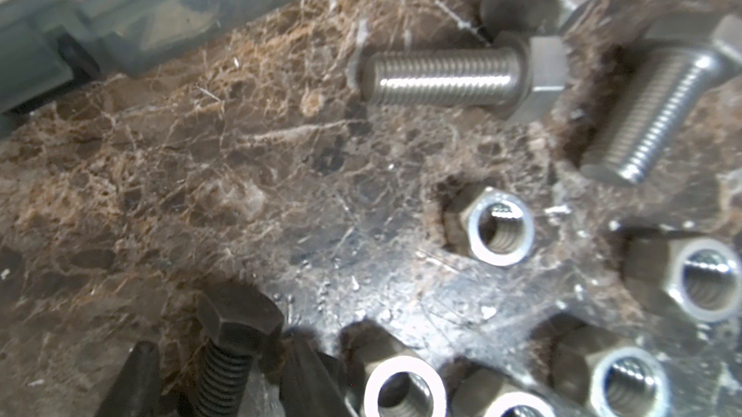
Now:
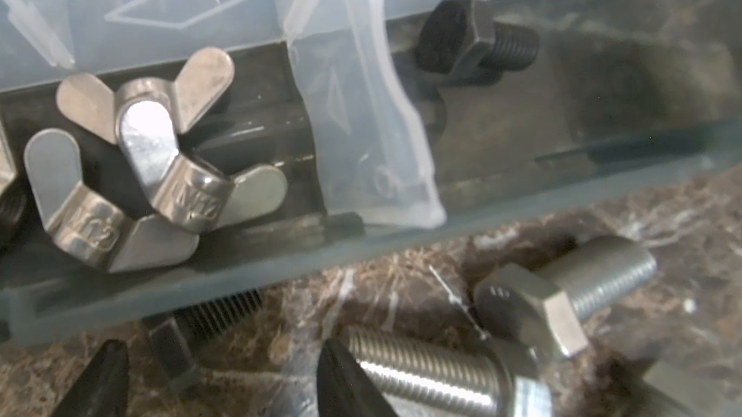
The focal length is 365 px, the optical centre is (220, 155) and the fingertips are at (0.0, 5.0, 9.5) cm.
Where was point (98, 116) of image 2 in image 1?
out of view
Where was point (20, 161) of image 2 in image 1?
out of view
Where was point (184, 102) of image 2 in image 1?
out of view
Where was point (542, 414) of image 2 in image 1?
[558, 62]
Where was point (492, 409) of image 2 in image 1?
[512, 83]
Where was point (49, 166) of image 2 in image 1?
out of view
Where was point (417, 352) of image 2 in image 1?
[436, 58]
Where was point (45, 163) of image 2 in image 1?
out of view
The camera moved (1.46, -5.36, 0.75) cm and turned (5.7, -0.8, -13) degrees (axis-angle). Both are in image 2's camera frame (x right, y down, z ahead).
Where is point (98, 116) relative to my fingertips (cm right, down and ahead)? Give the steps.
Same point in image 1: out of view, so can't triangulate
Depth by eye ≈ 11.1 cm
Right of the camera = (x − centre x) × depth / focal length = (98 − 220) × 11.1 / 365 = -3.7 cm
Down from the camera = (y − centre y) × depth / focal length = (116 − 155) × 11.1 / 365 = -1.2 cm
From the fingertips = (right, down, depth) − fingertips = (-3.7, -1.2, 11.1) − (0.0, 5.0, 9.5) = (-3.7, -6.2, 1.6) cm
Would the fingertips close on that exact spot? no
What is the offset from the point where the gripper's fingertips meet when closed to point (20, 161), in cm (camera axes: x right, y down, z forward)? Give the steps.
Same point in image 1: out of view, so can't triangulate
Depth by eye ≈ 10.9 cm
Right of the camera = (x − centre x) × depth / focal length = (20 − 220) × 10.9 / 365 = -6.0 cm
Down from the camera = (y − centre y) × depth / focal length = (161 − 155) × 10.9 / 365 = 0.2 cm
From the fingertips = (right, down, depth) − fingertips = (-6.0, 0.2, 10.9) − (0.0, 5.0, 9.5) = (-6.0, -4.8, 1.4) cm
Would the fingertips close on that exact spot? no
